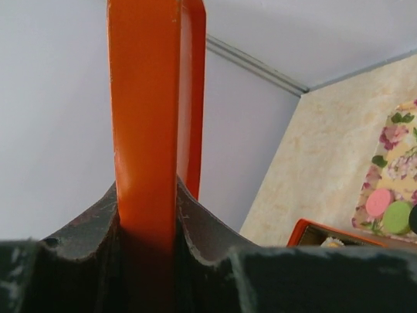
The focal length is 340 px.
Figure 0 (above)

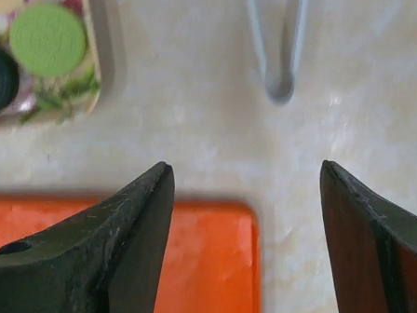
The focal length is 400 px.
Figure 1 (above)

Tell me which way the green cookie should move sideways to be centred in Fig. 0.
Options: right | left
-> left
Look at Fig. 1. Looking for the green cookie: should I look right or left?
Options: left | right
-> left
